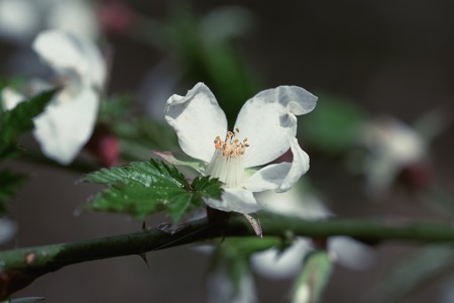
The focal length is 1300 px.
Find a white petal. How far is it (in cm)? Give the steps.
Location: (271, 121)
Endpoints: (245, 166), (298, 87)
Size in the image = sqrt((298 - 245)^2 + (166 - 87)^2) = 95 px
True size ≈ 2.1 cm
Distance from the camera = focal length * true size / size in the image = 1300 * 2.1 / 95 = 28.7 cm
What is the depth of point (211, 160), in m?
0.28
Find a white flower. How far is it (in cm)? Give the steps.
Location: (243, 143)
Endpoints: (168, 123), (308, 156)
Size in the image = sqrt((308 - 168)^2 + (156 - 123)^2) = 144 px
True size ≈ 3.1 cm
Distance from the camera = focal length * true size / size in the image = 1300 * 3.1 / 144 = 28.0 cm
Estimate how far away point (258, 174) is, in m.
0.28
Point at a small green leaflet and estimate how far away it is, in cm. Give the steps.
Location: (150, 190)
Endpoints: (84, 180), (221, 192)
Size in the image = sqrt((221 - 84)^2 + (192 - 180)^2) = 138 px
True size ≈ 2.7 cm
Distance from the camera = focal length * true size / size in the image = 1300 * 2.7 / 138 = 25.4 cm
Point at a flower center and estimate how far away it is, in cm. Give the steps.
Location: (228, 160)
Endpoints: (226, 186), (236, 128)
Size in the image = sqrt((236 - 226)^2 + (186 - 128)^2) = 59 px
True size ≈ 1.3 cm
Distance from the camera = focal length * true size / size in the image = 1300 * 1.3 / 59 = 28.6 cm
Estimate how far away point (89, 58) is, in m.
0.36
